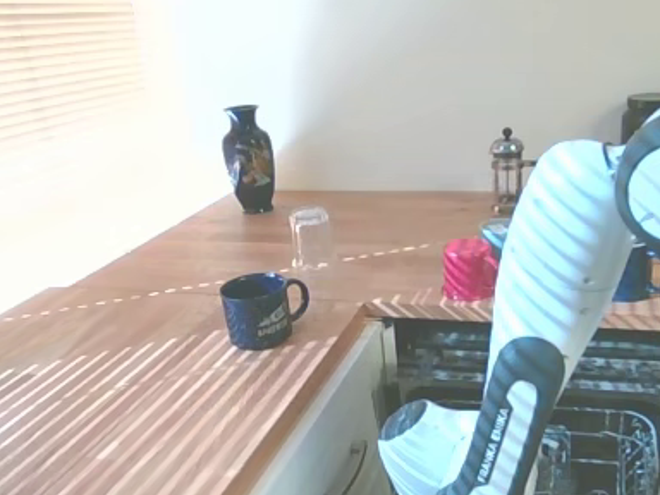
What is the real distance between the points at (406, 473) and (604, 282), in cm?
31.4
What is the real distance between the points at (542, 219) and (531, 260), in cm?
3.9
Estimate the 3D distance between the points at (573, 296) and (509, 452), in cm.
15.7
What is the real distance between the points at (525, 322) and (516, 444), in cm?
11.4
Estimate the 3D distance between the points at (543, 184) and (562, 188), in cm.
2.1
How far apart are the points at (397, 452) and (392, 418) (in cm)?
4.7
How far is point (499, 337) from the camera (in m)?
0.633
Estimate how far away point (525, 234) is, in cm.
61.7
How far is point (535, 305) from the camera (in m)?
0.614
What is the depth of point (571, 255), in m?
0.594
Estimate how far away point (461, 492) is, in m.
0.659
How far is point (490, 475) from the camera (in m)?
0.643
